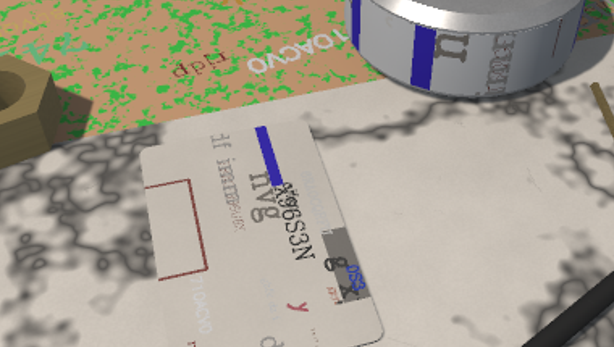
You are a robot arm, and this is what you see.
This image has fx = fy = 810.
Along the viewing direction, how far away is the nut seen at (0, 129)?
Options: 48.6 cm | 24.7 cm
24.7 cm
Along the viewing direction, how far away is the surface at (60, 134)?
Options: 83.5 cm | 26.7 cm | 147.5 cm | 47.2 cm
26.7 cm
Along the viewing direction, how far away is the card seen at (251, 254)?
Options: 2.8 cm | 23.1 cm | 11.5 cm | 5.7 cm
23.1 cm
Along the viewing direction, how far away is the surface at (420, 231)?
Options: 23.5 cm | 9.5 cm | 15.0 cm | 6.1 cm
23.5 cm
Along the viewing direction, how far away is the surface at (519, 8)?
Options: 38.2 cm | 25.0 cm
25.0 cm
Along the viewing direction, how far away is the surface at (524, 297)?
Options: 2.8 cm | 5.6 cm | 11.0 cm | 21.9 cm
21.9 cm
